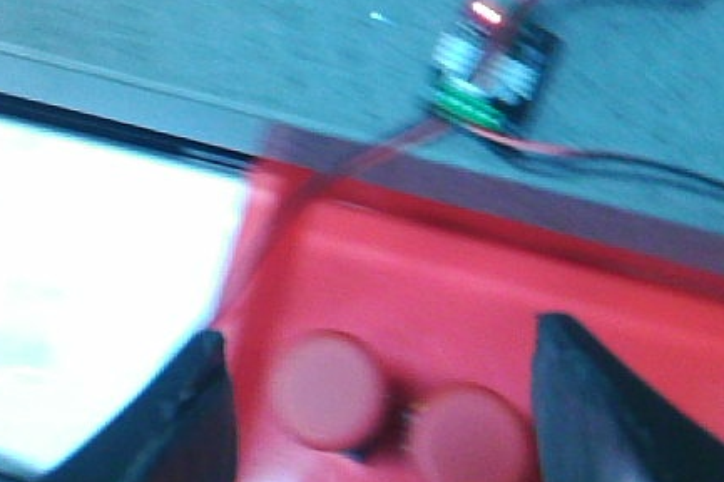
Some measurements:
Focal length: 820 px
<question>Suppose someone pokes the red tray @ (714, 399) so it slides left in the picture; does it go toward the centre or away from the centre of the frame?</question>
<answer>Toward the centre.</answer>
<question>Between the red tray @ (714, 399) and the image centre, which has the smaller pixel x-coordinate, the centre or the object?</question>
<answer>The centre.</answer>
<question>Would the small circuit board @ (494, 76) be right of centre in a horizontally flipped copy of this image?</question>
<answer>No.</answer>
